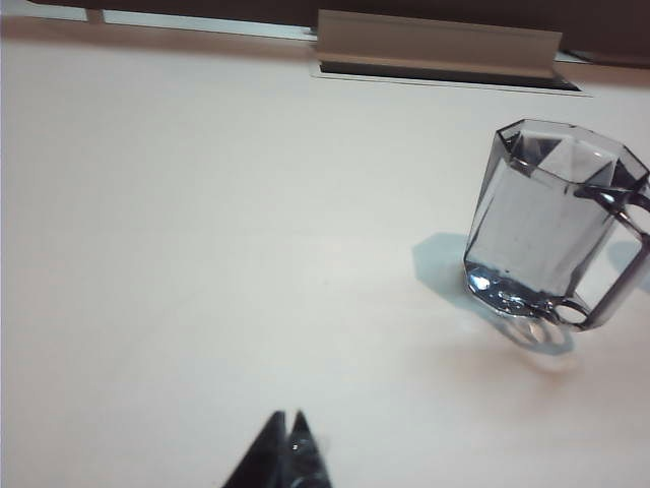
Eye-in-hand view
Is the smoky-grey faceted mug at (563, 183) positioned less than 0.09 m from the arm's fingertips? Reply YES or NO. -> NO.
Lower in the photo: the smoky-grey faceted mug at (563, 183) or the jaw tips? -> The jaw tips.
